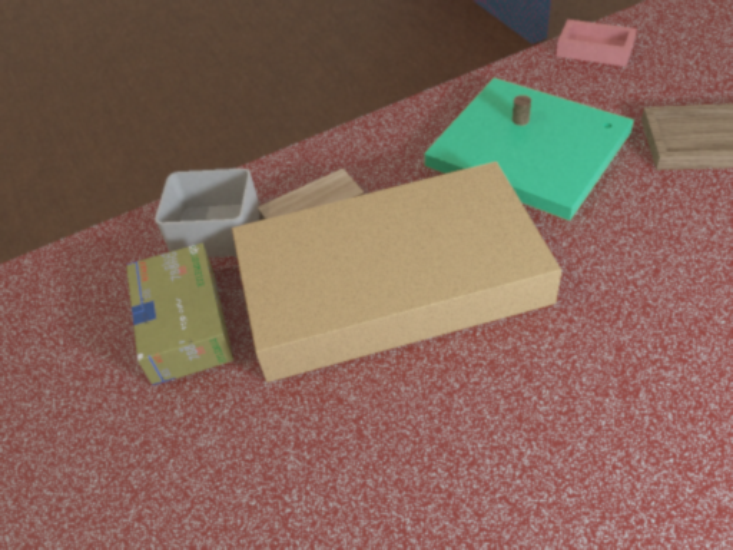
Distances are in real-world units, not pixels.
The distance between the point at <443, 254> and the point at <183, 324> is 0.213m.
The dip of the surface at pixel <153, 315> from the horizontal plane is 0 deg.
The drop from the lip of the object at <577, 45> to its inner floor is 0.013m.
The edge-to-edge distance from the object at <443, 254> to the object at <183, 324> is 0.023m.
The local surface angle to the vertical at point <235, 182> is 0 deg.
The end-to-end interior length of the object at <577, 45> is 0.064m.
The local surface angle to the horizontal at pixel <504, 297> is 90 deg.
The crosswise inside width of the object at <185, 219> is 0.064m.
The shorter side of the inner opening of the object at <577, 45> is 0.033m.
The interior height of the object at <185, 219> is 0.044m.
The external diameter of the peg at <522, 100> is 0.017m.
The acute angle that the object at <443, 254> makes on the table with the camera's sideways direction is 15 deg.
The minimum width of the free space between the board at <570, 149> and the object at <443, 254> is 0.004m.
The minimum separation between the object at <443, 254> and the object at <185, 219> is 0.005m.
